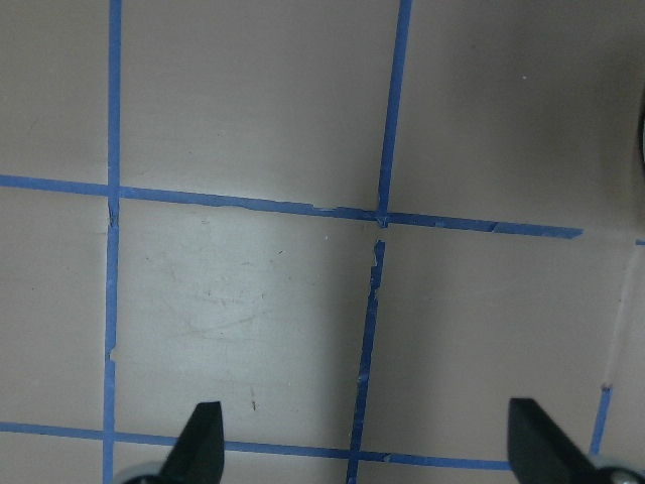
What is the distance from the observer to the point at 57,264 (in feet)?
1.398

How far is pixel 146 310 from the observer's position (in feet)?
1.428

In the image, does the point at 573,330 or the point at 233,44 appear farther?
the point at 573,330

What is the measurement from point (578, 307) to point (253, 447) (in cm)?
34.2

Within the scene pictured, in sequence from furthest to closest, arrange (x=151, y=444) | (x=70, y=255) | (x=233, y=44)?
(x=151, y=444)
(x=70, y=255)
(x=233, y=44)

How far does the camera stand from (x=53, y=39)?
0.392m

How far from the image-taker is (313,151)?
41.3 centimetres

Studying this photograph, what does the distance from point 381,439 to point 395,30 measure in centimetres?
38.0

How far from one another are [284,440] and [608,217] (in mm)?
372

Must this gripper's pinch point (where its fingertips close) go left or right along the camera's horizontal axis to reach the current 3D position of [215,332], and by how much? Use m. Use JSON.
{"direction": "left", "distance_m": 0.116}

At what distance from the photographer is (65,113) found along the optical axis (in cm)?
40.3

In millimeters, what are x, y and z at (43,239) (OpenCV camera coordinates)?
(-254, -4, 422)

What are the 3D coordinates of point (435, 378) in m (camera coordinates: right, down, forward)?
(0.107, 0.131, 0.453)

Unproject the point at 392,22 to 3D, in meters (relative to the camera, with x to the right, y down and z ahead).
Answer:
(0.057, -0.187, 0.395)

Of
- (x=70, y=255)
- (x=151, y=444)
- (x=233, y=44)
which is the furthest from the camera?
(x=151, y=444)

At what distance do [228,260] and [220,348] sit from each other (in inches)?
3.37

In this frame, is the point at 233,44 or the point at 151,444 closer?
the point at 233,44

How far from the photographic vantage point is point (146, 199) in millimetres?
417

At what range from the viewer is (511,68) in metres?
0.403

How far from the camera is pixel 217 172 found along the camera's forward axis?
414 mm

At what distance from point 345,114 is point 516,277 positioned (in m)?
0.218

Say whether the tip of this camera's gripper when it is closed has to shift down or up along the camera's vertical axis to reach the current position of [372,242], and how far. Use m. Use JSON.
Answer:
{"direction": "up", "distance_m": 0.059}

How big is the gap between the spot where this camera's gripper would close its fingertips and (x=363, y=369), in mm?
298

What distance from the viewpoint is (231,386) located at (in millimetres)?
450

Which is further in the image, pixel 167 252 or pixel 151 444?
pixel 151 444

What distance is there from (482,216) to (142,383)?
0.356 meters

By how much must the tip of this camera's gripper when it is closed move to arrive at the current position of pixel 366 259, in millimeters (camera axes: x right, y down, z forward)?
(25, -43, 271)
